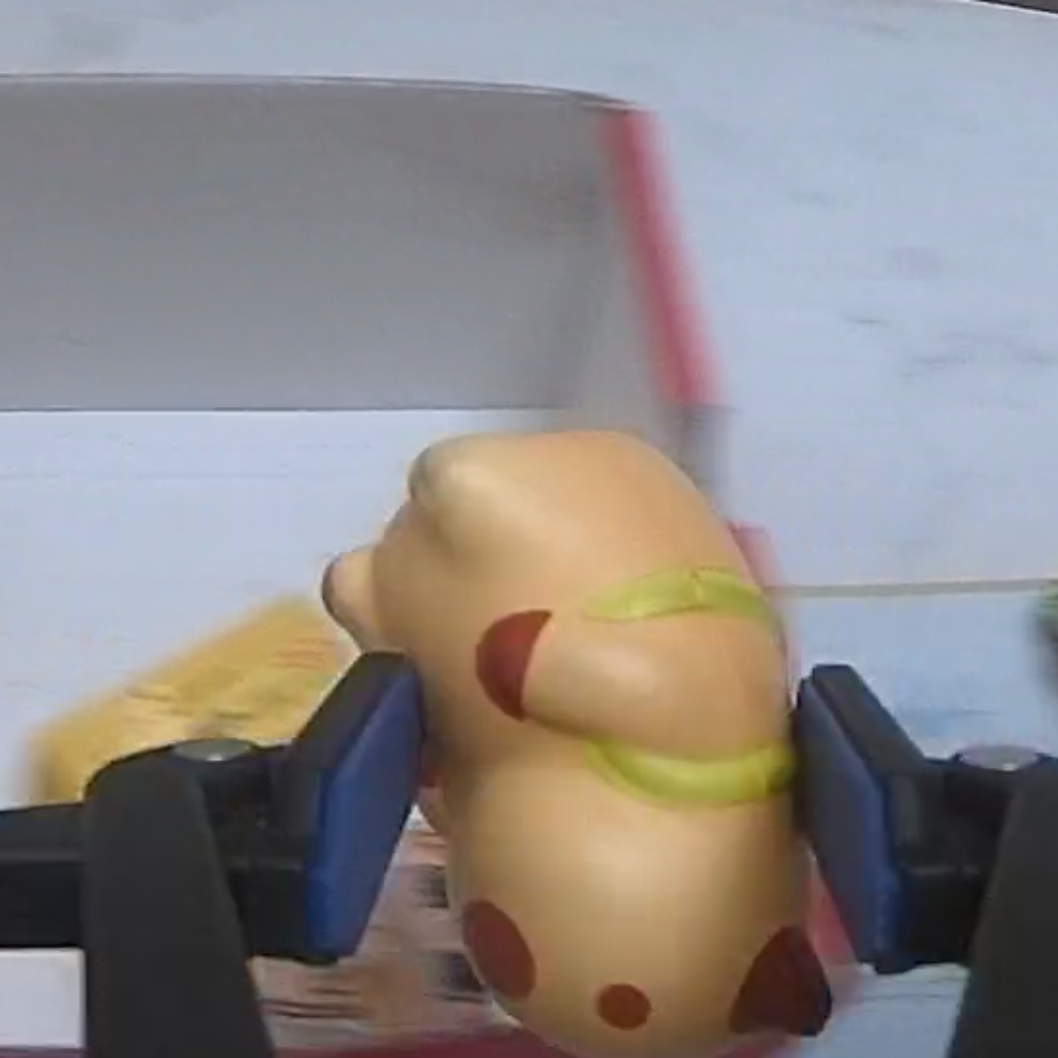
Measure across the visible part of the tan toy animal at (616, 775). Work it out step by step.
Real size ≈ 7.0 cm
Endpoints: (480, 435), (724, 1043)
Apparent size = sqrt((724 - 480)^2 + (1043 - 435)^2) = 655 px
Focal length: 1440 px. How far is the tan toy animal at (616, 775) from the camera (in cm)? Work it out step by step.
Depth = focal length * real size / apparent size = 1440 * 7.0 / 655 = 15.4 cm
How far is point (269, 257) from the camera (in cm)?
34.8
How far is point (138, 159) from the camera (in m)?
0.322
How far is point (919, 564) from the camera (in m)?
0.395
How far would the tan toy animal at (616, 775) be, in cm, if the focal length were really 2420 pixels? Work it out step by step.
Depth = focal length * real size / apparent size = 2420 * 7.0 / 655 = 25.9 cm
